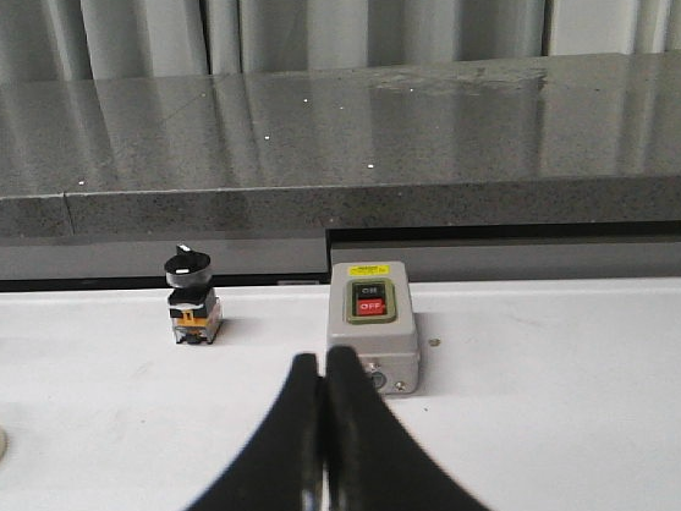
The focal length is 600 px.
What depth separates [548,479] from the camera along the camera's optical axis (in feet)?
1.102

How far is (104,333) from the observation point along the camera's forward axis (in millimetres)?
484

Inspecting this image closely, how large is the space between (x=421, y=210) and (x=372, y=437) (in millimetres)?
423

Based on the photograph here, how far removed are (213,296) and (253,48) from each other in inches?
28.10

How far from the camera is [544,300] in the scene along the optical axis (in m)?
0.501

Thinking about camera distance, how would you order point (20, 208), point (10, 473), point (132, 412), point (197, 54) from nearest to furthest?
point (10, 473)
point (132, 412)
point (20, 208)
point (197, 54)

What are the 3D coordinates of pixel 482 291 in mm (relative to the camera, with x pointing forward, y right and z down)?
(517, 120, 30)

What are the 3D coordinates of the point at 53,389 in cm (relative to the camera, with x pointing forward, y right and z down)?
(42.3, -20.2, 9.4)

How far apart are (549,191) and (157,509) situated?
1.177ft

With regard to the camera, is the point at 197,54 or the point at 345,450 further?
the point at 197,54

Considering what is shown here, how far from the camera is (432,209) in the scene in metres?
0.495

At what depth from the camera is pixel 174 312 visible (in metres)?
0.449

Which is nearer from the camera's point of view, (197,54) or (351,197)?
(351,197)

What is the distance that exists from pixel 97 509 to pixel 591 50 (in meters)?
1.031

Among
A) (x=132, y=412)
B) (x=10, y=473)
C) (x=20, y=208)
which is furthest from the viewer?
(x=20, y=208)

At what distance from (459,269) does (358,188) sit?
12.0 cm

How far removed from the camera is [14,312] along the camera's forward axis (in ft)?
1.705

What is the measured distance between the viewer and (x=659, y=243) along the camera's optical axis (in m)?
0.515

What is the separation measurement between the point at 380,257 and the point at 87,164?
304 millimetres

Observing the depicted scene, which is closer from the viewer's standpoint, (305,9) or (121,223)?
(121,223)

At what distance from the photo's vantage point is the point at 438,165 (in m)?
0.529

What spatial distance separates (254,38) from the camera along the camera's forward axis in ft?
3.436

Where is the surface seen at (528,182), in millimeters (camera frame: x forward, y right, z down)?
(482, 149, -58)
